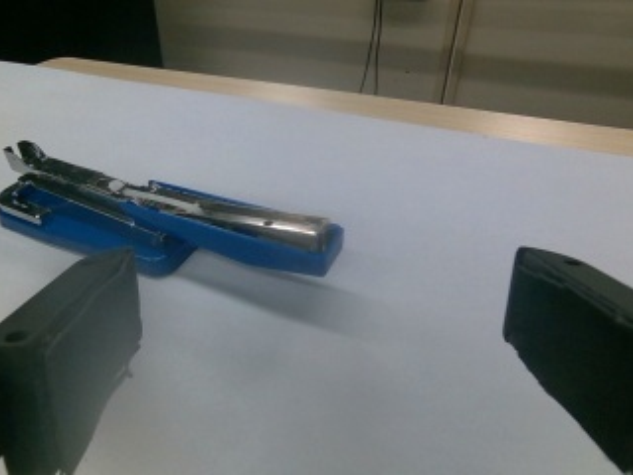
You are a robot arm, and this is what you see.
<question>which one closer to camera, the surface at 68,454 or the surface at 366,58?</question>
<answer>The surface at 68,454</answer>
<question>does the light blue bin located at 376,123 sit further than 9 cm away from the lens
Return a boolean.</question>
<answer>Light blue bin not found</answer>
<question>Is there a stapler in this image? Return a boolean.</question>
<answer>True</answer>
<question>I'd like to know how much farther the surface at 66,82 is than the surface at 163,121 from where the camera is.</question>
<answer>Roughly 8.3 cm</answer>
